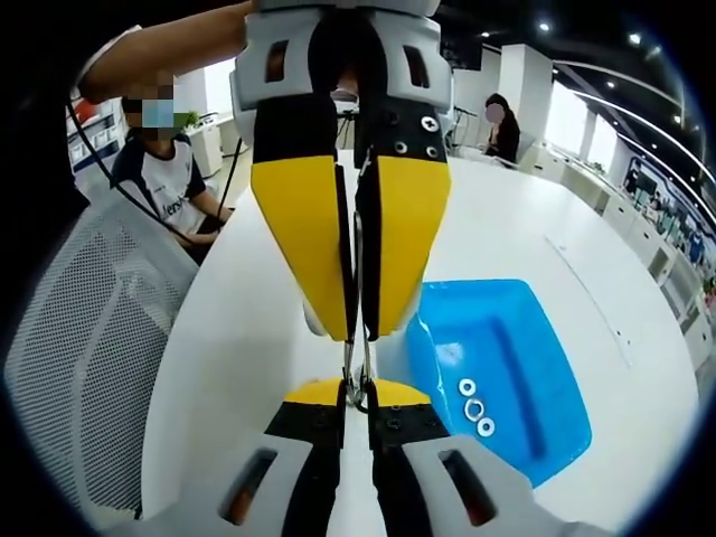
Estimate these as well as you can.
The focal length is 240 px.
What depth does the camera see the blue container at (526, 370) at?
162 mm

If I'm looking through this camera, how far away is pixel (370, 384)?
97 mm

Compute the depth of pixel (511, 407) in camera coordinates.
144 mm

